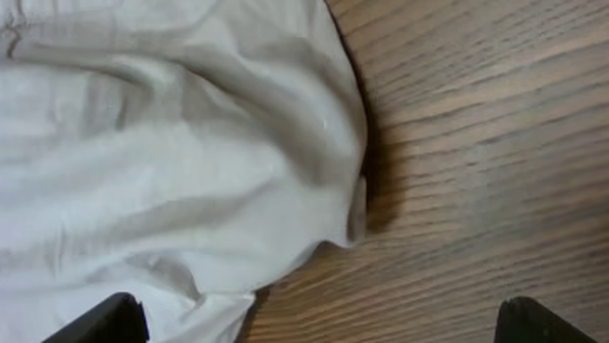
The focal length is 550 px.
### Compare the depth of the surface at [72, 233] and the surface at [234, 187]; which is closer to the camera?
surface at [234, 187]

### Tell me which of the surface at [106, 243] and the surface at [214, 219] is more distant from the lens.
surface at [106, 243]

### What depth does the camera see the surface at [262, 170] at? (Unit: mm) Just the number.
249

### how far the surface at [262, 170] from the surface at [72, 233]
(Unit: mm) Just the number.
141

